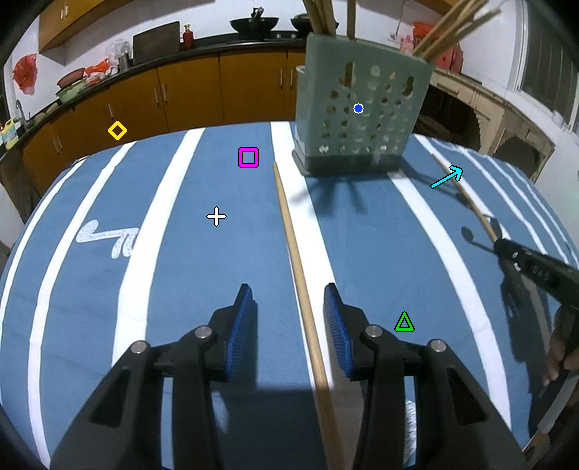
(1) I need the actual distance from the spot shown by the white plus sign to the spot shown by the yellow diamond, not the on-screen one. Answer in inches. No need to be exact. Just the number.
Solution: 63
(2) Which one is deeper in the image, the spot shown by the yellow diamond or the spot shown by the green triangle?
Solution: spot shown by the yellow diamond
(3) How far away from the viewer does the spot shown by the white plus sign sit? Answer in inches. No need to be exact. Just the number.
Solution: 7
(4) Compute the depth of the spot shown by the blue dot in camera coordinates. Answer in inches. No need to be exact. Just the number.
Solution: 7
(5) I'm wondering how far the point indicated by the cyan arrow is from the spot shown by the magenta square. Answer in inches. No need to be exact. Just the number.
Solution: 13
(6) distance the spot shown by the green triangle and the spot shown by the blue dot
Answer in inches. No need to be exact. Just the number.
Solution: 7
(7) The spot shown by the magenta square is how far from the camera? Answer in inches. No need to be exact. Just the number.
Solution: 10
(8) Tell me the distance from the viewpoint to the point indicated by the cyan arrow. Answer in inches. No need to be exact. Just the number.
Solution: 11
